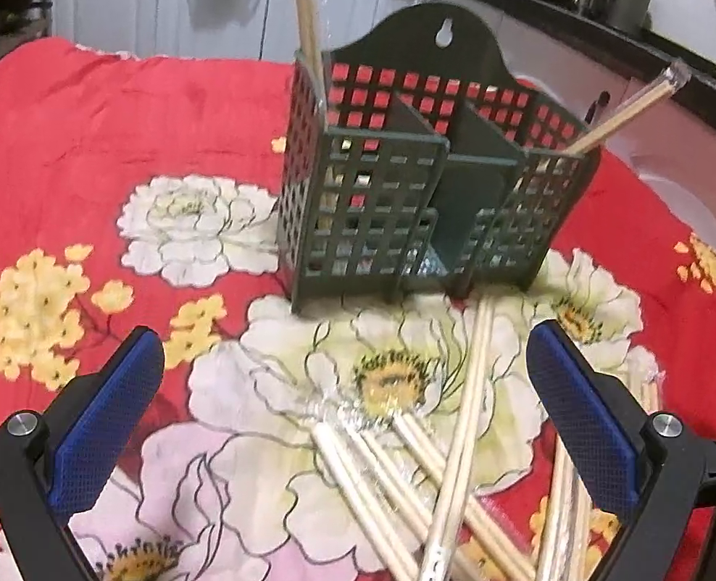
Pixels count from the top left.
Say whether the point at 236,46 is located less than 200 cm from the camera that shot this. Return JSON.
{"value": true}

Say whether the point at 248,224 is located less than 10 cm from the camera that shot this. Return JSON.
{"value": false}

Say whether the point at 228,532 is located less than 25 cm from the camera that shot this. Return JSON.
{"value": true}

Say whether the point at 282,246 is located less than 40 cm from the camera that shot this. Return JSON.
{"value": true}

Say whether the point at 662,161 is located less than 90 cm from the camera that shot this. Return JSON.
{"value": true}

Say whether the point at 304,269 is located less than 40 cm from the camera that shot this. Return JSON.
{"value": true}

